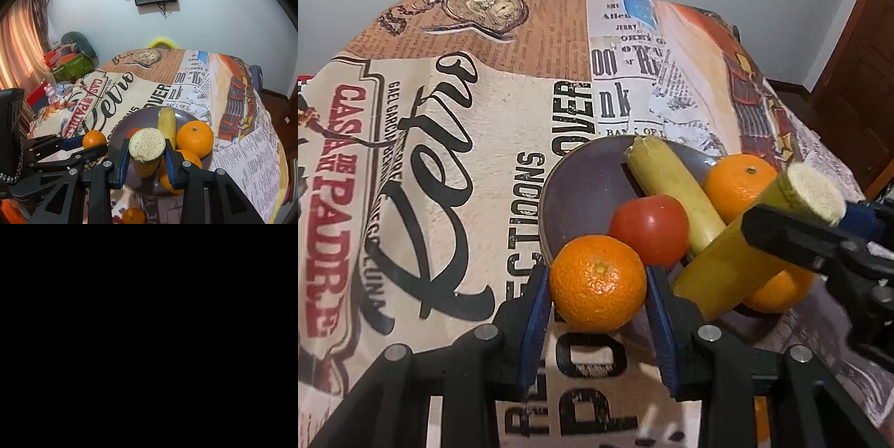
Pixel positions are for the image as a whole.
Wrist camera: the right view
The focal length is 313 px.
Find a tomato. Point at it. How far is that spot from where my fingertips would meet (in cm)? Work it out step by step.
Where the fingertips would meet: at (599, 275), depth ≈ 13.1 cm
Tomato: at (651, 229), depth ≈ 16.7 cm
Ahead = object depth - fingertip depth = 16.7 - 13.1 = 3.6 cm
Right of the fingertips ≈ 2.8 cm
Down from the fingertips ≈ -1.6 cm
Total distance = √(ahead² + right² + down²) = √(3.6² + 2.8² + (-1.6)²) = 4.8 cm
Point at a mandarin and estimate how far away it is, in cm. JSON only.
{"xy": [596, 283], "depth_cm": 10.1}
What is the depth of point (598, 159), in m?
0.242
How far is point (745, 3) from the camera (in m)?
1.225
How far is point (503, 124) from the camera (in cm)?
27.2
